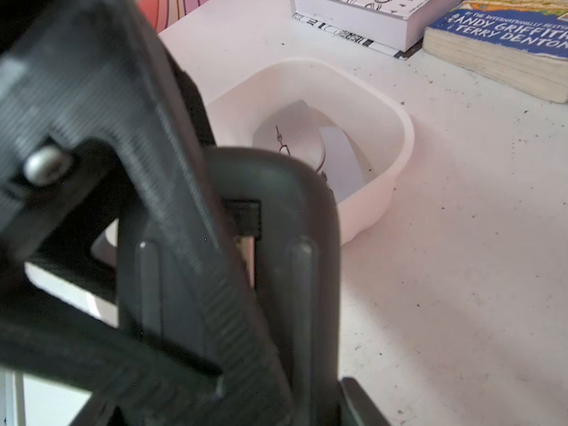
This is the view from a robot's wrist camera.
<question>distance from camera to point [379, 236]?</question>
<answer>That's 0.265 m.</answer>
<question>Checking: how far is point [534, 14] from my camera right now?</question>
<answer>About 0.318 m from the camera.</answer>
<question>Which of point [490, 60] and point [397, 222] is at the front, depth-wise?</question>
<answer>Point [397, 222].</answer>
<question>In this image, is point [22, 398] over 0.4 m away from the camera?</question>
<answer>no</answer>
